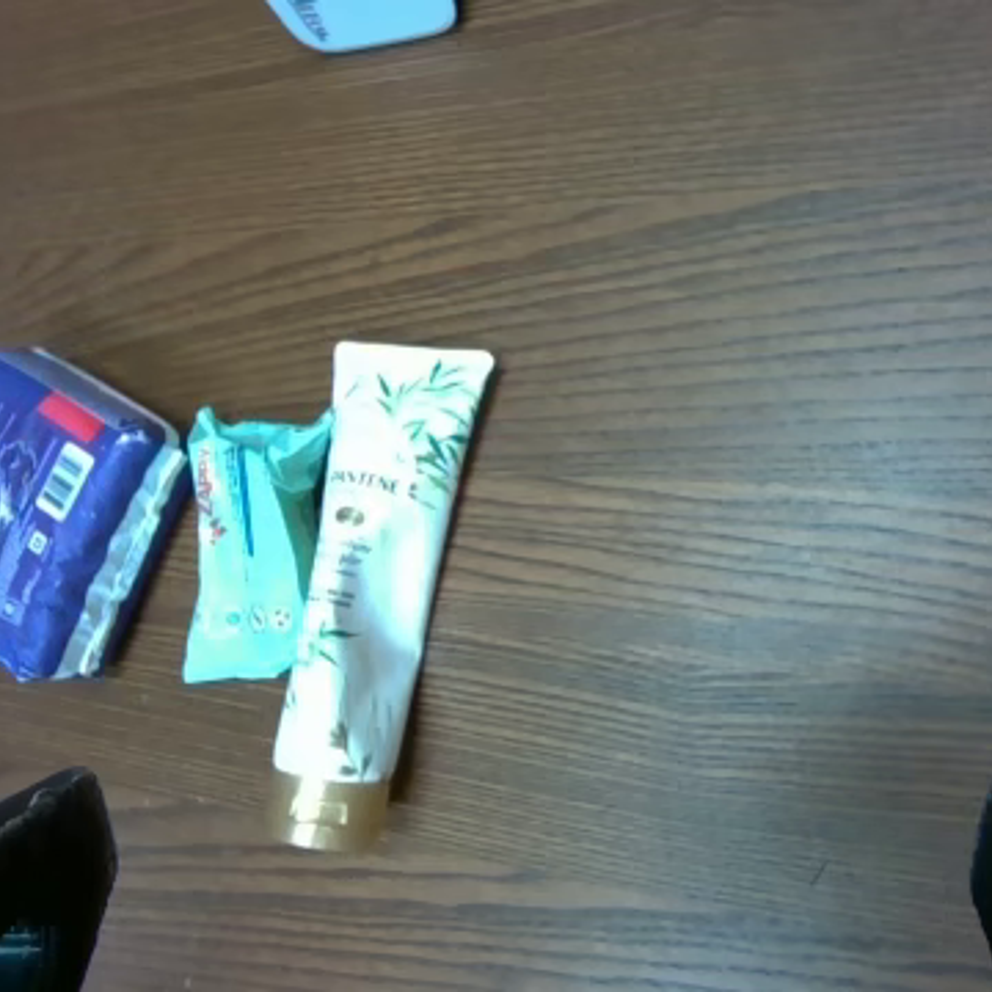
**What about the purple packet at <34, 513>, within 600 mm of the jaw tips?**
Yes

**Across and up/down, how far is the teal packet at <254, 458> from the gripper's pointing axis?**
To center the teal packet at <254, 458> on the tool axis, the gripper moves 0.127 m to the left and 0.080 m down.

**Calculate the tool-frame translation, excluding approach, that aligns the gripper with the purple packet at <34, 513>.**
Move the gripper 0.232 m to the left and 0.107 m down.

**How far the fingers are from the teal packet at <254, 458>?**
Looks like 0.329 m.

